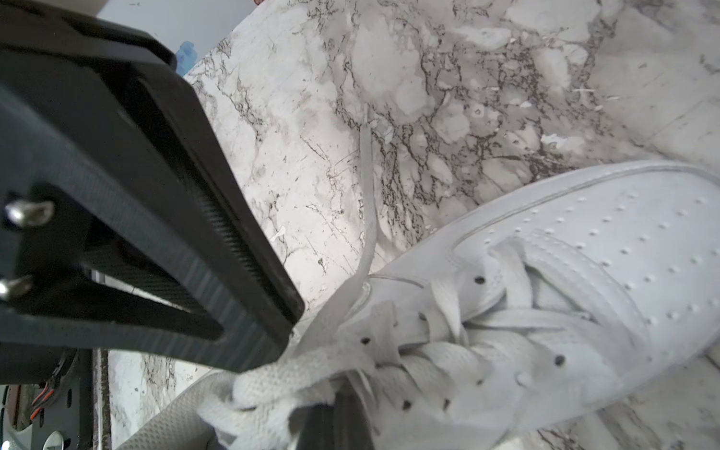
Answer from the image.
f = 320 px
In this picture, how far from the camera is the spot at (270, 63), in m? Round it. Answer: 0.34 m.
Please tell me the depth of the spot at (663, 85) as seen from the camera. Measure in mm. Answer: 200 mm.
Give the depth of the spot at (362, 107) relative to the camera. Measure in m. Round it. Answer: 0.27 m.
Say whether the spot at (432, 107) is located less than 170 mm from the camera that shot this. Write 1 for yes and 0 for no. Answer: 0
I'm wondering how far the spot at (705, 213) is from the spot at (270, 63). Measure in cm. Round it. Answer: 34 cm.
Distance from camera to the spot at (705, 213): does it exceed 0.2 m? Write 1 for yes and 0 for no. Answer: 0
